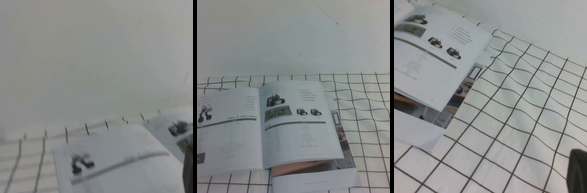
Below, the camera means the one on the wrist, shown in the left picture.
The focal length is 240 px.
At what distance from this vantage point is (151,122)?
571 mm

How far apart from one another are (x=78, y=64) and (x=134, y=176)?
0.270 m

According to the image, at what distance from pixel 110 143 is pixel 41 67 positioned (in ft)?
0.720

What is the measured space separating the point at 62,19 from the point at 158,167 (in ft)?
1.120

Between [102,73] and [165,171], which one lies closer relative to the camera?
[165,171]

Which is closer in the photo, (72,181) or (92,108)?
(72,181)

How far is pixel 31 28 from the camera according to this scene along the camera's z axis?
1.632 feet

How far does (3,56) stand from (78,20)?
168 mm

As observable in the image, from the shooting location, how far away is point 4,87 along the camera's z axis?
0.533 m

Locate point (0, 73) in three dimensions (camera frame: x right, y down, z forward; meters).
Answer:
(-0.198, -0.047, 0.519)

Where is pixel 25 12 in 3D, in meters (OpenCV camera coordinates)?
(-0.139, -0.164, 0.486)

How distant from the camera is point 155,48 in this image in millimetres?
561

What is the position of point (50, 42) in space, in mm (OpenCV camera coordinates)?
(-95, -112, 513)

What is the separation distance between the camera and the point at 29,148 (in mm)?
537

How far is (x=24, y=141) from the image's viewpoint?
1.862 ft

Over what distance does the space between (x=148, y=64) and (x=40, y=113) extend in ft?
0.910

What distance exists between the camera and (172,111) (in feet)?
1.940

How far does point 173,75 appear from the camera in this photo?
59.8 centimetres

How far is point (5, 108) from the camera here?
0.553 meters

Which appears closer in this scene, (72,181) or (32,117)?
(72,181)

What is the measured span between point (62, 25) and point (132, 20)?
0.151m
